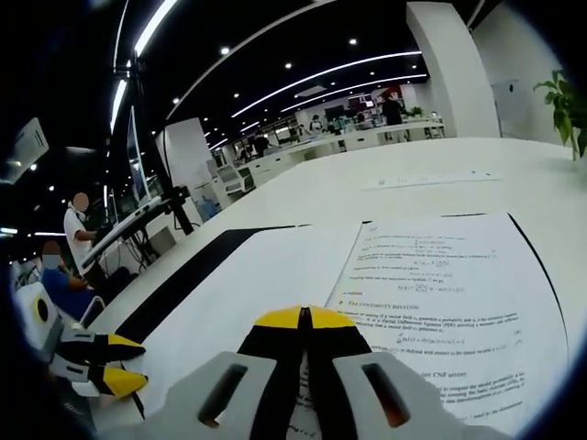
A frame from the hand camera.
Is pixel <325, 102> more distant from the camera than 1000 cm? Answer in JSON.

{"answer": false}

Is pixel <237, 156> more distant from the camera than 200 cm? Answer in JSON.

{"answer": true}

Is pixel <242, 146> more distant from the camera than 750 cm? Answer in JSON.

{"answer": false}

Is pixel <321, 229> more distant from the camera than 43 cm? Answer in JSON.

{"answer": false}

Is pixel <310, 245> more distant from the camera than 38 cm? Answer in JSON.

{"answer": false}

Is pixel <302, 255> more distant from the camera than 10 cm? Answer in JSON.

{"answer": true}

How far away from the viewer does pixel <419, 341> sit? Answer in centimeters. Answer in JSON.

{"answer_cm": 7.9}

